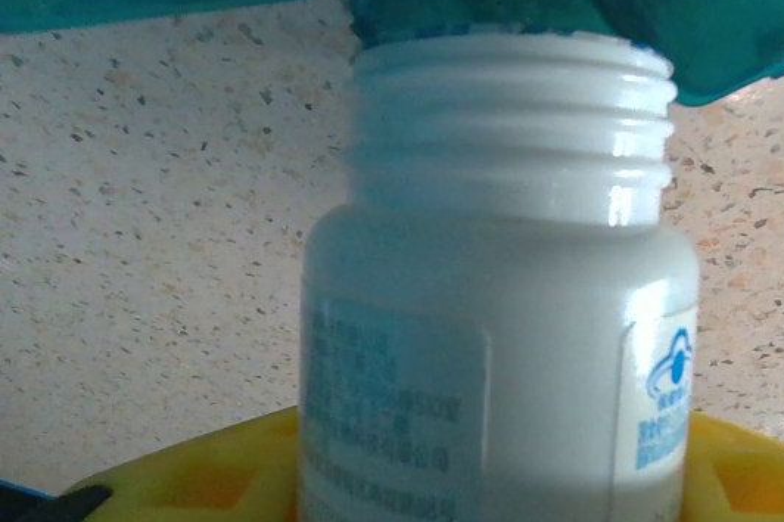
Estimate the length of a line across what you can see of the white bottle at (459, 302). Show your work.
Actual size ≈ 4.1 cm
Opposite edges: (303, 300), (694, 307)
Size in pixels = sqrt((694 - 303)^2 + (307 - 300)^2) = 391 px
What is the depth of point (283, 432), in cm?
7.7
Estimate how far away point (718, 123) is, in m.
0.101
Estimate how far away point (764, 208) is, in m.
0.112
